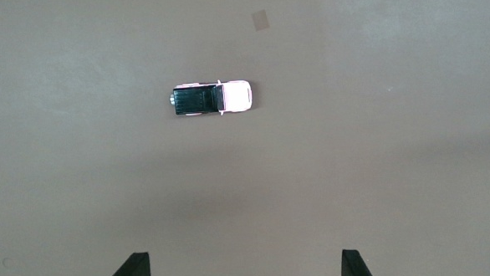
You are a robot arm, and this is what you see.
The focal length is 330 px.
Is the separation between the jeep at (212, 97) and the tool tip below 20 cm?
nope
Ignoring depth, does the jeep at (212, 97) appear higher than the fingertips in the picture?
yep
